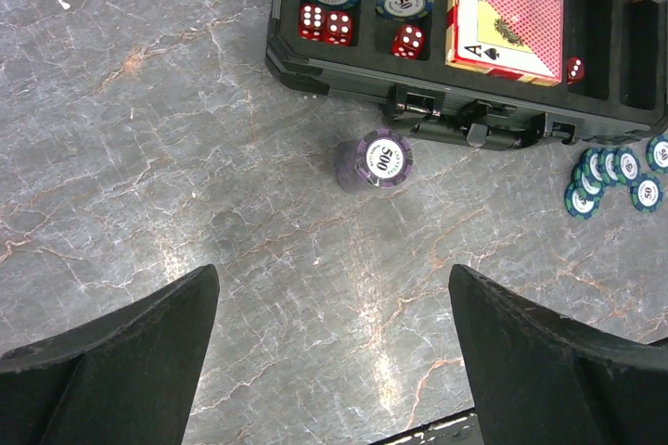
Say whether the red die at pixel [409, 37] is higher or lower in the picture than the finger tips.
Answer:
higher
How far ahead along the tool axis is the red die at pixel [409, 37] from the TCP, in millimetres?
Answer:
195
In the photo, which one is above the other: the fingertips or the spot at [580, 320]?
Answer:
the fingertips
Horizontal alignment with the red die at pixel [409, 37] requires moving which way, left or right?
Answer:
right
